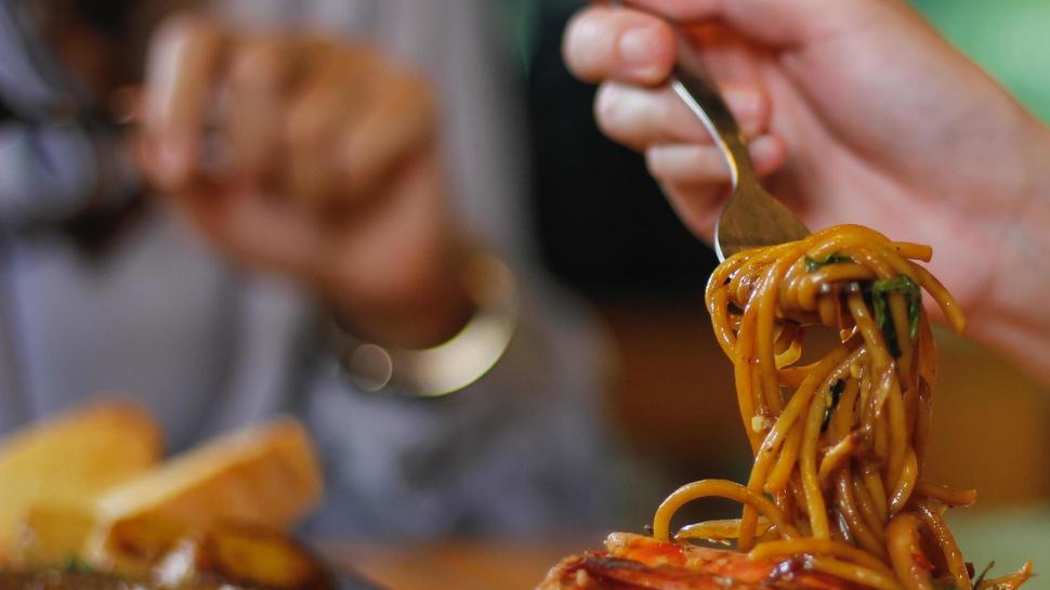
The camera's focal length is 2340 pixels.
distance camera to the fork	20.4in
the gold bangle longest visible dimension	2.7in
distance camera to the gold bangle	35.4in
